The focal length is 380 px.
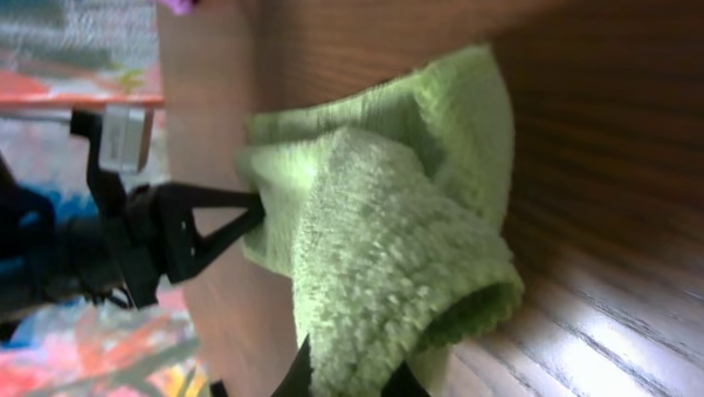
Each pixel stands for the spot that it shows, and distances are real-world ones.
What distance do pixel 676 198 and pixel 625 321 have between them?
0.03 m

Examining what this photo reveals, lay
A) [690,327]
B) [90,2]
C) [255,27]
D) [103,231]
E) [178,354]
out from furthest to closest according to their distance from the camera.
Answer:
[178,354], [90,2], [255,27], [103,231], [690,327]

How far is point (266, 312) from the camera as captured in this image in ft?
1.16

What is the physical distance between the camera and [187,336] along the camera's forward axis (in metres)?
1.29

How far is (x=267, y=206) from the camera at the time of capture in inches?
11.15

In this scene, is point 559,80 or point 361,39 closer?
point 559,80

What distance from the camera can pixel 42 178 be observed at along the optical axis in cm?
89.9

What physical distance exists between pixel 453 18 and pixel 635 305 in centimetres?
9.9

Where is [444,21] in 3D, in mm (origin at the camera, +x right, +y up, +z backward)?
(32, 61, -130)

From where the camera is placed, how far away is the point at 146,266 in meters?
0.25

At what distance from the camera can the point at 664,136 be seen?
84 millimetres

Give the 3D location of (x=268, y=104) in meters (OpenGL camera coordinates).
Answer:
(-0.061, 0.068, -0.275)

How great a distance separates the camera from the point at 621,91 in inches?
3.53

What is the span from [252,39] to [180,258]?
0.556 ft

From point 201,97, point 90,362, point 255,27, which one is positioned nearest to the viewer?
point 255,27

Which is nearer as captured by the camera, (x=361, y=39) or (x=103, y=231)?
(x=361, y=39)

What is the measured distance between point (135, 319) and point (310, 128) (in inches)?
48.23

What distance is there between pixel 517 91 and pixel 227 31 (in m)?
0.30

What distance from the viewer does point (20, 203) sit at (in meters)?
0.24

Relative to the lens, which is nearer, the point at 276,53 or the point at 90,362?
the point at 276,53

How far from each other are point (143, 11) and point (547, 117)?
103.9 cm

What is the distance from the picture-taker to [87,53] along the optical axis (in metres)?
0.85

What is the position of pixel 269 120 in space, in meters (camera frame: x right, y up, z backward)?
(-0.059, 0.056, -0.269)
